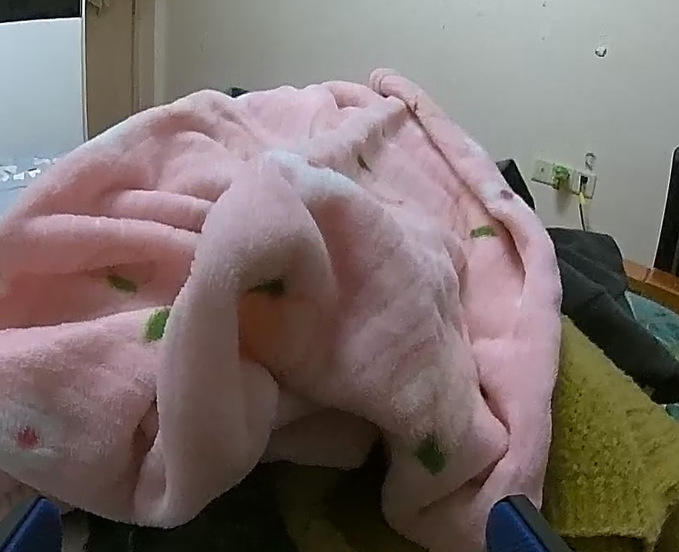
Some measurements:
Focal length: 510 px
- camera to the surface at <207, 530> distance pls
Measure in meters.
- About 0.230 m from the camera.
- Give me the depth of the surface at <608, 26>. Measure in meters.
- About 1.538 m from the camera.
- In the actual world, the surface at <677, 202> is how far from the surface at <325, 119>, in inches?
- About 56.1 in.
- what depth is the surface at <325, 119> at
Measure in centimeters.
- About 40.0 cm.
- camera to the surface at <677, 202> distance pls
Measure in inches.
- Depth: 52.0 in.
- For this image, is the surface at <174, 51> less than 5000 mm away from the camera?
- Yes
